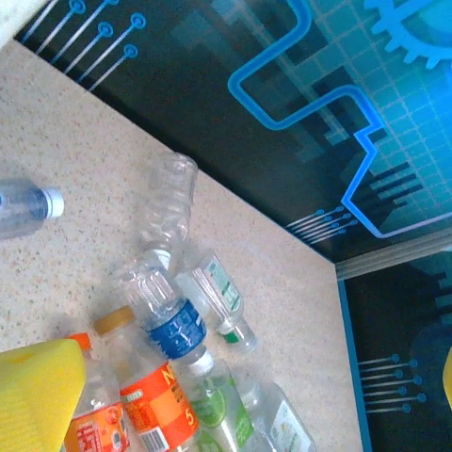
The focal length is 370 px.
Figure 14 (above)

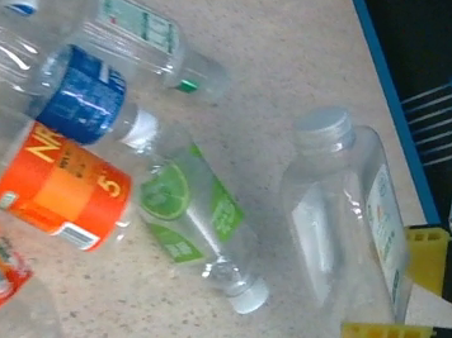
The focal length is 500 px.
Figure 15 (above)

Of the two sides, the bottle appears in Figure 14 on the left.
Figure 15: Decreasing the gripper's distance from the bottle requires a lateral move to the right.
